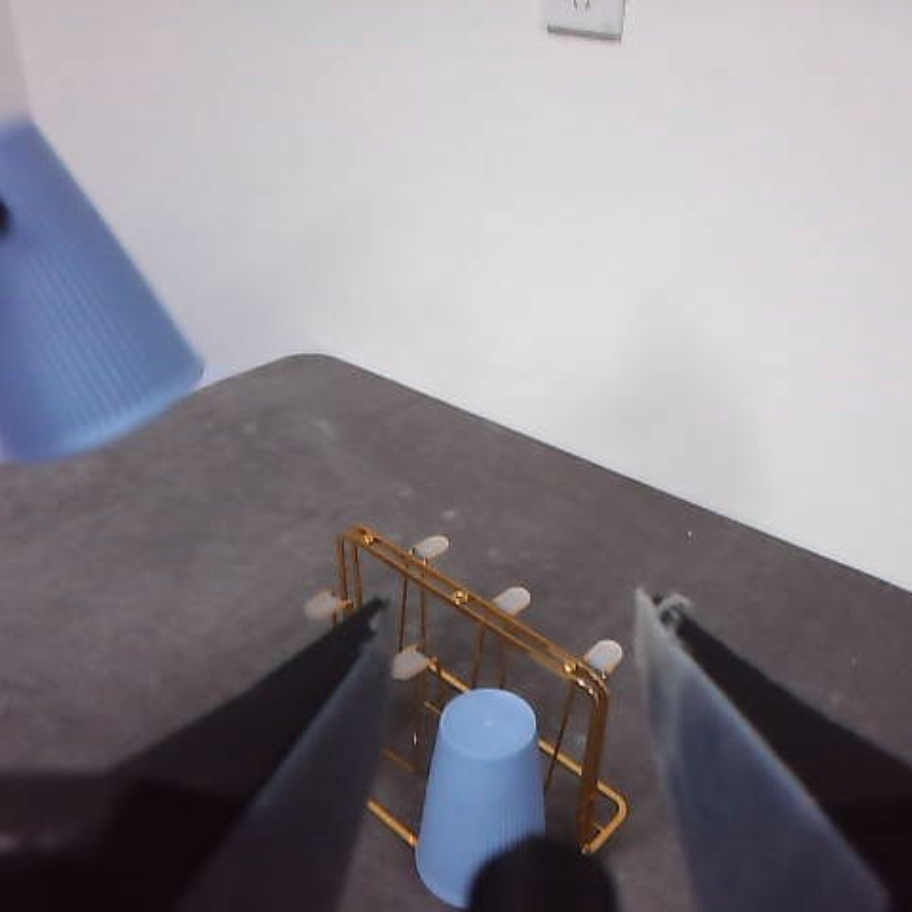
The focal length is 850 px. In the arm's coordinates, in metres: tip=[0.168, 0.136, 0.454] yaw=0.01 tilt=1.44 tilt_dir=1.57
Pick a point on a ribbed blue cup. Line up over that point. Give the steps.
Ribbed blue cup: pixel (483, 806)
Spot straight below the gripper: (493, 854)
Error right in the picture ≈ 0.012 m
Error up in the picture ≈ 0.218 m
Picture right, in the arm's axes = (cos(yaw), sin(yaw)) = (cos(0.01), sin(0.01)) = (1.000, 0.010)
Picture up, in the arm's axes = (-sin(yaw), cos(yaw)) = (-0.010, 1.000)
Move = error right × picture right + error up × picture up = 0.012 × (1.000, 0.010) + 0.218 × (-0.010, 1.000) = (0.010, 0.218) m
Goal = tip + move = (0.168, 0.136) + (0.010, 0.218) = (0.178, 0.354) m
Length of the move = √(0.010² + 0.218²) = 0.218 m
Lined up before the move (within 0.02 m)? 0.218 ≥ 0.02, so no
